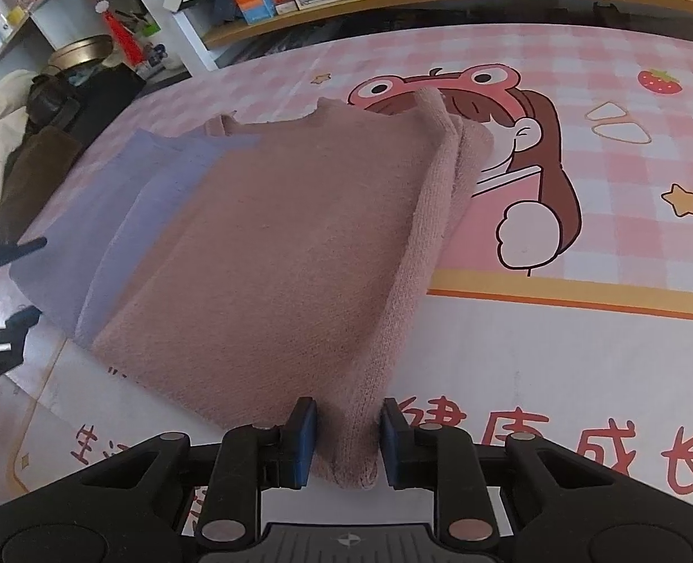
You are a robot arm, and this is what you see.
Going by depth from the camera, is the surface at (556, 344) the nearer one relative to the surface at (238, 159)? yep
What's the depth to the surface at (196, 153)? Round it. 0.34 m
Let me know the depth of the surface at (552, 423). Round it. 0.14 m
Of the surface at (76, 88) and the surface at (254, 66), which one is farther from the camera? the surface at (76, 88)
